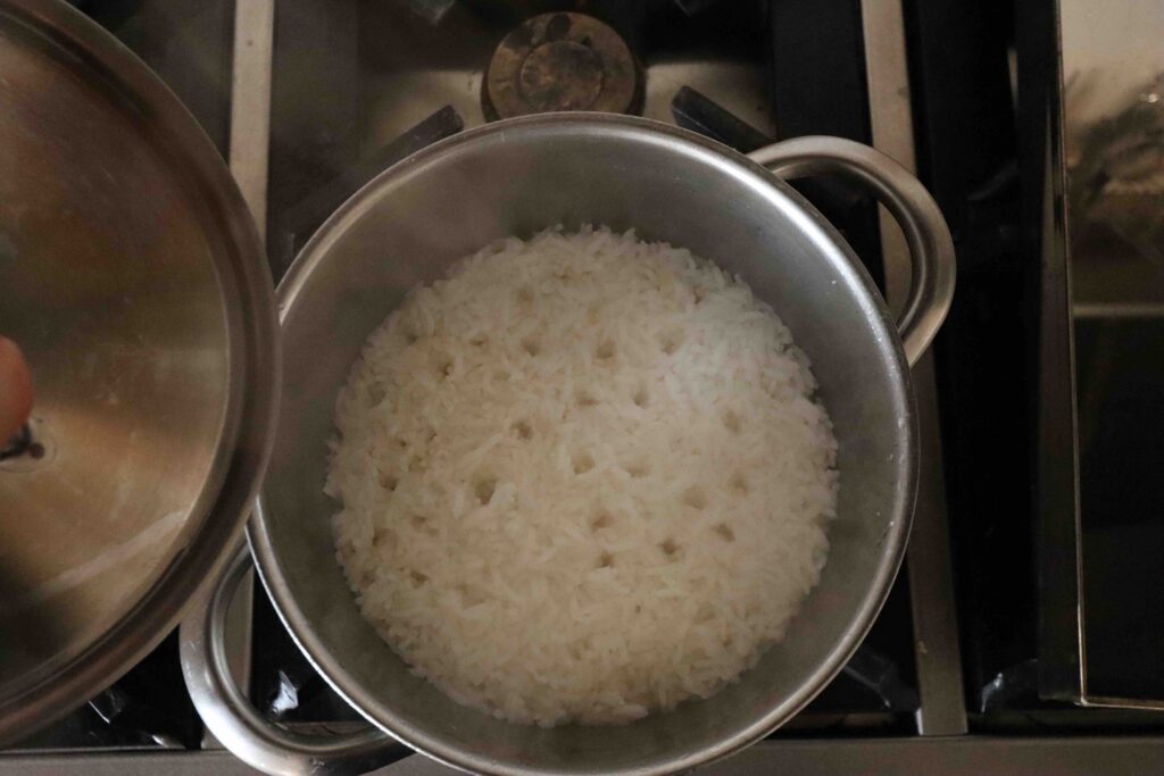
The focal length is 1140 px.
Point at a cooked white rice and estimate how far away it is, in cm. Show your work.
Location: (582, 477)
Edges: (334, 530), (830, 428)
Size in the image = √((830 − 334)² + (530 − 428)²) = 506 px
Physical size ≈ 20.5 cm
Distance = focal length × physical size ÷ size in the image = 1140 × 20.5 ÷ 506 = 46.2 cm
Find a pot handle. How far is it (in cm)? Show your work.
Location: (905, 213)
Edges: (819, 136), (949, 310)
Size in the image = √((949 − 819)² + (310 − 136)²) = 217 px
Physical size ≈ 8.1 cm
Distance = focal length × physical size ÷ size in the image = 1140 × 8.1 ÷ 217 = 42.6 cm
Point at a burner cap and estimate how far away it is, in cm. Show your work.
Location: (562, 68)
Edges: (485, 74), (634, 65)
Size in the image = √((634 − 485)² + (74 − 65)²) = 149 px
Physical size ≈ 6.7 cm
Distance = focal length × physical size ÷ size in the image = 1140 × 6.7 ÷ 149 = 51.3 cm
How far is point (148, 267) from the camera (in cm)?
31.9
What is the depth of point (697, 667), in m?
0.446
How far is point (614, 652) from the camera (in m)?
0.446
